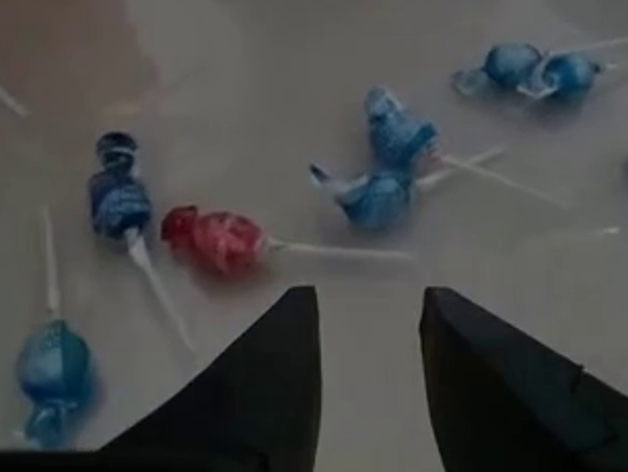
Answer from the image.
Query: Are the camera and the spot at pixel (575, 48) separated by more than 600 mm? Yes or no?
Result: no
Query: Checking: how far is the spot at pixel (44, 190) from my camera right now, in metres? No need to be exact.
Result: Maybe 0.24 m.
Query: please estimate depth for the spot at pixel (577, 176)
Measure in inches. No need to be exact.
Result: About 10 in.
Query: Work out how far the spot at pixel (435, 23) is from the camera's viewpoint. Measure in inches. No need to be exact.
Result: About 13 in from the camera.
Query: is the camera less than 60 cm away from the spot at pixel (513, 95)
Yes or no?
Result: yes
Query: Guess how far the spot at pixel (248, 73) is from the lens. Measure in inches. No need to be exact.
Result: That's 11 in.
